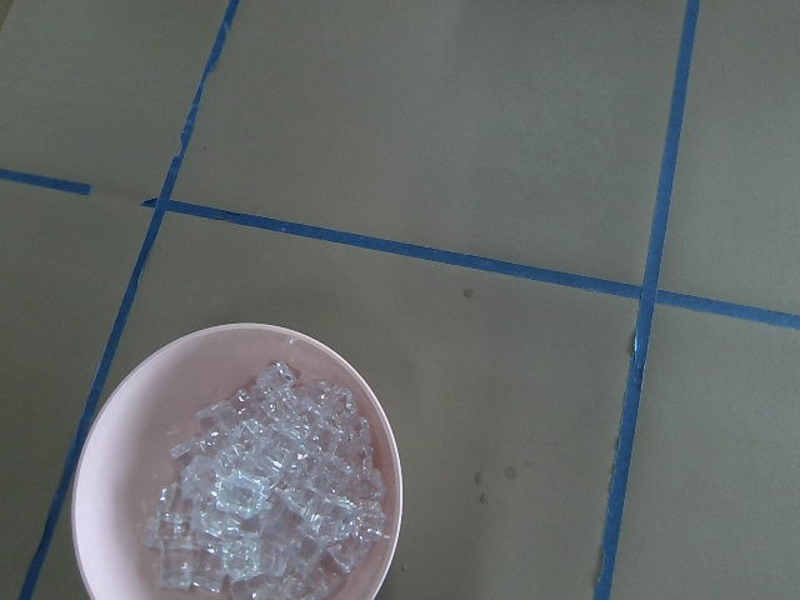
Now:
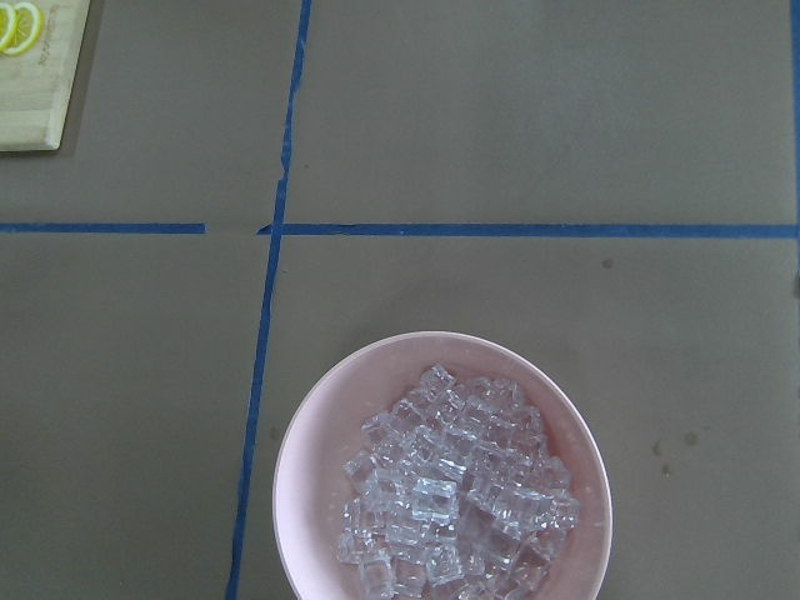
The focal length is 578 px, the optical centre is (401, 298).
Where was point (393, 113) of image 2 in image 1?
[298, 112]
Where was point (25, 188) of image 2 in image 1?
out of view
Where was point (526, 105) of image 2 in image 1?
[424, 130]
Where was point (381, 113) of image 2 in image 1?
[287, 110]
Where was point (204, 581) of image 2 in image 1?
[11, 548]
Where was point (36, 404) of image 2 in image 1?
out of view
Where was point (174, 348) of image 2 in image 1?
[32, 304]
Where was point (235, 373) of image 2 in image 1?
[89, 340]
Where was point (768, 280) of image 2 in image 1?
[608, 334]
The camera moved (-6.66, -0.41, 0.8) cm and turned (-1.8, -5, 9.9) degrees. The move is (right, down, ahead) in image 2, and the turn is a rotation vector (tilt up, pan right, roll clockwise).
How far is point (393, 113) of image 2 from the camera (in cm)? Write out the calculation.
Match in image 1: (298, 112)
Lens distortion: small
Without the rotation = (298, 112) rotated by (1.8, 5, -9.9) degrees = (317, 111)
Parallax in x = 317 - 393 = -76 px
Pixels from centre = 317 - 401 = -84 px
Depth = (focal length * move right - pixels from centre * move ahead) / parallax = (578 * (-6.66) - (-84) * 0.8) / (-76) = (-3849.48 - (-67.2)) / (-76) = -3782.28 / (-76) = 49.8 cm
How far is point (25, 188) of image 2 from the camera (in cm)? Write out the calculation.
Match in image 1: out of view, so can't triangulate
Depth ~ 59.0 cm
